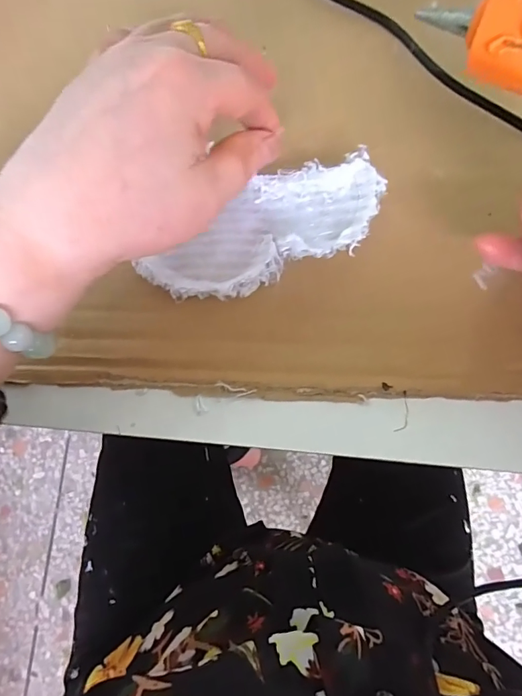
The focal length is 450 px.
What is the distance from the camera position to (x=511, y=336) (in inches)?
8.90

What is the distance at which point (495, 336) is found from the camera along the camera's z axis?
0.226 metres

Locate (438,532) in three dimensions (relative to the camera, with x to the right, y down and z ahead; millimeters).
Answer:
(180, 186, 456)

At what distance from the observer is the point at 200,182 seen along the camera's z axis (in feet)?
0.572

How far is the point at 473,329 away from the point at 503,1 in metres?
0.134

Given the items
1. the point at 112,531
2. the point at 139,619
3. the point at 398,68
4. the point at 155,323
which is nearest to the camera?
the point at 155,323

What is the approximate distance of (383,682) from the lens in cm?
19.7

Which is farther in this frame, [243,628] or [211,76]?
[243,628]

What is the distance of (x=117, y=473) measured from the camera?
0.421 metres

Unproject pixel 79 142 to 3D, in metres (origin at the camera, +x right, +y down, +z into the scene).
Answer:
(-0.062, -0.070, 0.154)

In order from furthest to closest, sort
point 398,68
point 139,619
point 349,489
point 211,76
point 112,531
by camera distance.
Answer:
point 349,489 > point 112,531 > point 139,619 > point 398,68 > point 211,76

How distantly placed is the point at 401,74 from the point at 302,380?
0.199 meters

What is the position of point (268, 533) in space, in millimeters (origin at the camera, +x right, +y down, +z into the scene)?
(6, 154, 375)

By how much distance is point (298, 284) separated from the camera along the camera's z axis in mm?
237

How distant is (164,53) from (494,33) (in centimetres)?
12.4

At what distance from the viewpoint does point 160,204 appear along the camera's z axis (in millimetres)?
165

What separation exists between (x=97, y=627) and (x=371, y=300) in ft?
1.196

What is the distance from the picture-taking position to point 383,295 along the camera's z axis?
235mm

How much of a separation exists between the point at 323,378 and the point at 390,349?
0.037 meters

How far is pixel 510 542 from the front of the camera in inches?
36.79

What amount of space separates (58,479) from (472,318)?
100.6 centimetres

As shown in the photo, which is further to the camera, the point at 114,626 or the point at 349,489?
the point at 349,489

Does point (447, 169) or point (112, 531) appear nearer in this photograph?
point (447, 169)
